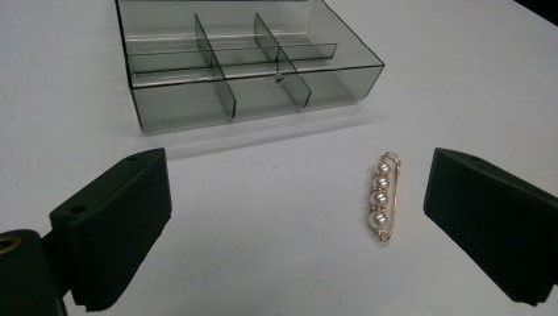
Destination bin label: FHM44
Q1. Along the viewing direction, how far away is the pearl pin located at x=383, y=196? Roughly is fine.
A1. 19cm

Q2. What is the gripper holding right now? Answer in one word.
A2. Nothing

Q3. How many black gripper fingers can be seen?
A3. There are two black gripper fingers.

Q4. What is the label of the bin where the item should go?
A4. Bin label FHM44

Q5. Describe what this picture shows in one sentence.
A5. Two black gripper fingers are above a white surface that has a gold pin with pearl-like beads and a see-through grey divided box on it.

